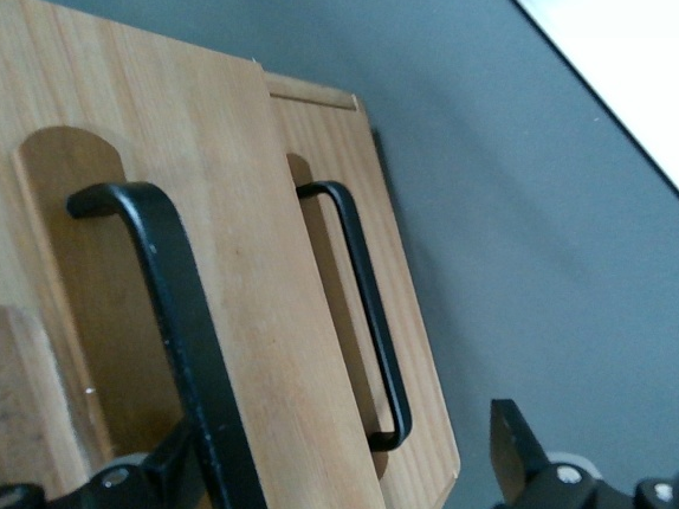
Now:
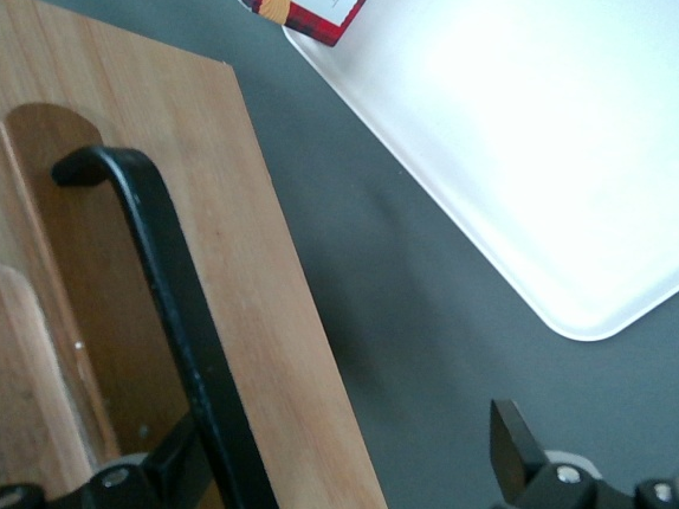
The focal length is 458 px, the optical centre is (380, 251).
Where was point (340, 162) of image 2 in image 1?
[514, 103]
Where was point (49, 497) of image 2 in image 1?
on the gripper
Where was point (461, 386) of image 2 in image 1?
[640, 380]
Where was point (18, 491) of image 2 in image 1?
on the gripper
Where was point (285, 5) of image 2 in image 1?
out of view
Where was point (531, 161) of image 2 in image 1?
out of view
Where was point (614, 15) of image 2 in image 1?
out of view
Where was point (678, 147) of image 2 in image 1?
out of view
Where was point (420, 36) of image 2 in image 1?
out of view
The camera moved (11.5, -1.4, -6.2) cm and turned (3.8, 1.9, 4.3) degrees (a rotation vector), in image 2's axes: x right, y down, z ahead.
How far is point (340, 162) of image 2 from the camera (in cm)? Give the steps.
Match in image 1: (514, 103)
Lens distortion: small
With the camera's turn undone = (514, 103) rotated by (-3.8, -1.9, -4.3) degrees = (485, 128)
Shift in x = 485 - 340 = 145 px
Pixels from centre = 485 - 380 = 105 px
Depth = (focal length · move right - pixels from centre · move ahead) / shift = (458 · 11.5 - 105 · (-6.2)) / 145 = (5267 - (-651)) / 145 = 5918 / 145 = 40.8 cm
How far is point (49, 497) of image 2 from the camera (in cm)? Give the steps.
Match in image 1: it moves with the camera, so can't triangulate
Depth ≈ 11.6 cm
